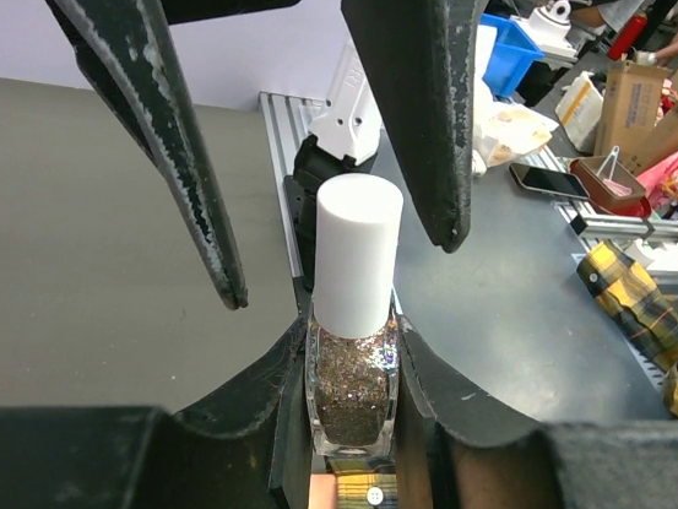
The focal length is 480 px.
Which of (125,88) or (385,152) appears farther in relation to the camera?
(385,152)

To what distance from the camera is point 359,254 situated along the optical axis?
0.082 m

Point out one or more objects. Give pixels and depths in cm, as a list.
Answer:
- white cap [354, 259]: 8.3 cm
- polish bottle [352, 398]: 9.9 cm

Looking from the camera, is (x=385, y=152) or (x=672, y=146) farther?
(x=672, y=146)

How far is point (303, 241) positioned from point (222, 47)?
0.353 metres

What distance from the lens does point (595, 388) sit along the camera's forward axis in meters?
0.592

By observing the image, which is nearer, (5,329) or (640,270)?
(5,329)

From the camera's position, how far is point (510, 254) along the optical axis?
28.36 inches

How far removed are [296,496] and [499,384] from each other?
0.514 metres

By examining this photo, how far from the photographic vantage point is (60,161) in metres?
0.593

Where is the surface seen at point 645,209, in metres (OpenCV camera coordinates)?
(1.011, -0.150, 1.547)

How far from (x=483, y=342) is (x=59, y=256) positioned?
493 mm

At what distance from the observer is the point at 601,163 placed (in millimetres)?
1604

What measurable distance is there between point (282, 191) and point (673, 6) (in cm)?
476.3

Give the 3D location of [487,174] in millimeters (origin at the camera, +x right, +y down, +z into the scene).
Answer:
(265, -142, 851)

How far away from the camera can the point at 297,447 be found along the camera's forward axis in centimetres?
9.3

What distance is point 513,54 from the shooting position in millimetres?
994

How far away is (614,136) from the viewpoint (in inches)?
96.66
